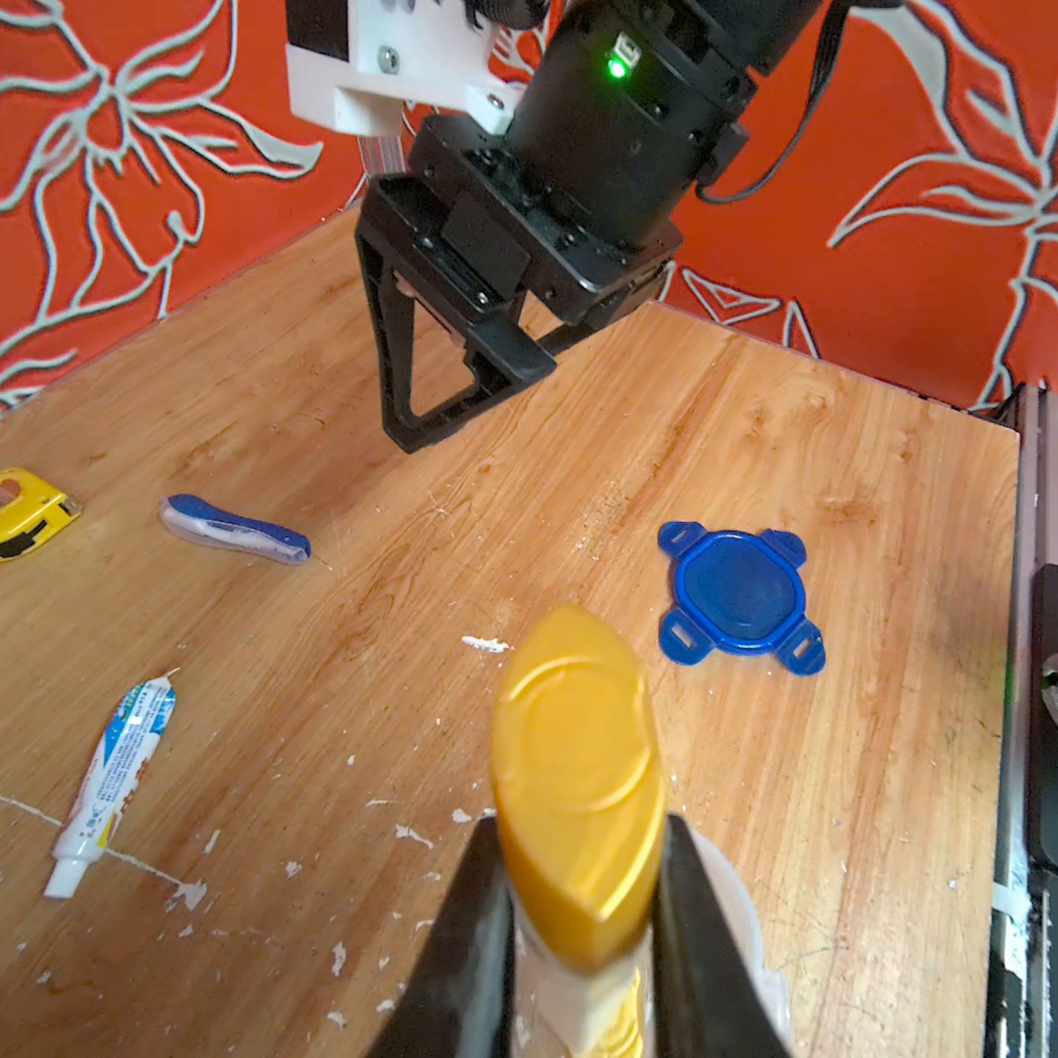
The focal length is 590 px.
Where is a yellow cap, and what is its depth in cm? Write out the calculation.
Pixel: (575, 755)
Edge pixels: (497, 801), (661, 776)
Span in pixels = sqrt((661 - 497)^2 + (801 - 776)^2) = 166 px
Physical span ≈ 2.3 cm
Distance from the camera = focal length * physical span / span in pixels = 590 * 2.3 / 166 = 8.2 cm
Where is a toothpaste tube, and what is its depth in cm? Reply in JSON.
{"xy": [122, 755], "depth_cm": 29.6}
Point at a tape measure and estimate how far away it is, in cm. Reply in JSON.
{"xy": [5, 516], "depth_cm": 36.7}
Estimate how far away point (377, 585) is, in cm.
38.1
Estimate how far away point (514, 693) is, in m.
0.092
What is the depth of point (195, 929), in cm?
26.8
